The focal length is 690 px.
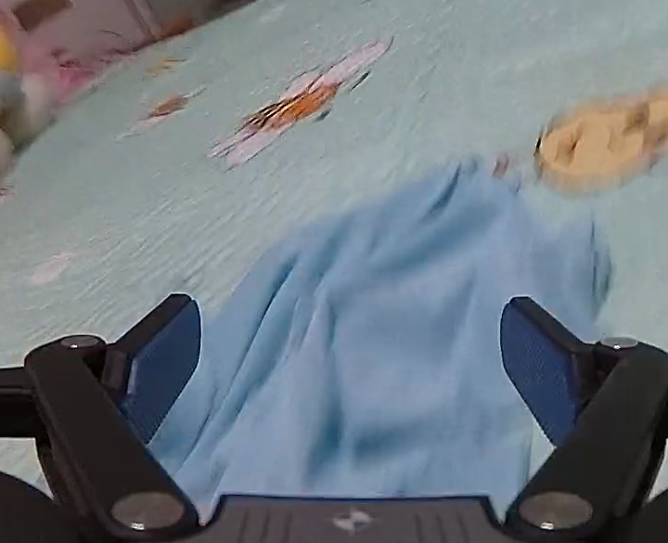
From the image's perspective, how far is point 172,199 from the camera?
53.4 centimetres

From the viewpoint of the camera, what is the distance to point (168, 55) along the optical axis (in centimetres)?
115.2

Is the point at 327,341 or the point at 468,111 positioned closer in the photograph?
the point at 327,341

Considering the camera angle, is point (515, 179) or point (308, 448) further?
point (515, 179)

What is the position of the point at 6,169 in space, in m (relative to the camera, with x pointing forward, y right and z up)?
(1.064, -0.547, 0.152)

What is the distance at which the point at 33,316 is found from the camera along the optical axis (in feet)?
1.606

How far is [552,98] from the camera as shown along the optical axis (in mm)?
351

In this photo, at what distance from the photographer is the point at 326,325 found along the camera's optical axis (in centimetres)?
26.4

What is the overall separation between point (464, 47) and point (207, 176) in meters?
0.219

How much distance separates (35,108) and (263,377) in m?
1.035

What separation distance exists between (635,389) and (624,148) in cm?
23.4

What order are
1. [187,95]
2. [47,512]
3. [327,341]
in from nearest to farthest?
1. [47,512]
2. [327,341]
3. [187,95]

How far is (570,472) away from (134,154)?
69.3 cm

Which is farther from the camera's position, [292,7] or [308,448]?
[292,7]

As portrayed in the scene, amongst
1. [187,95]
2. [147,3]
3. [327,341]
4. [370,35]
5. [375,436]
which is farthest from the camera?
[147,3]

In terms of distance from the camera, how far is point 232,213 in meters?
0.449

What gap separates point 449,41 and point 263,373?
32.5 cm

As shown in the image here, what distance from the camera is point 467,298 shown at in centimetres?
25.4

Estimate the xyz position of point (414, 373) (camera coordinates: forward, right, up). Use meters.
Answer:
(0.235, 0.027, -0.035)

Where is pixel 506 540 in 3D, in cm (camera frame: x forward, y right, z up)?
(5.8, 1.5, -2.5)

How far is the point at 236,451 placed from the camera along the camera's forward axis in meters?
0.240

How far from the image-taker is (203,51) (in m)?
0.997

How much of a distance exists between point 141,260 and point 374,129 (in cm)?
18.1
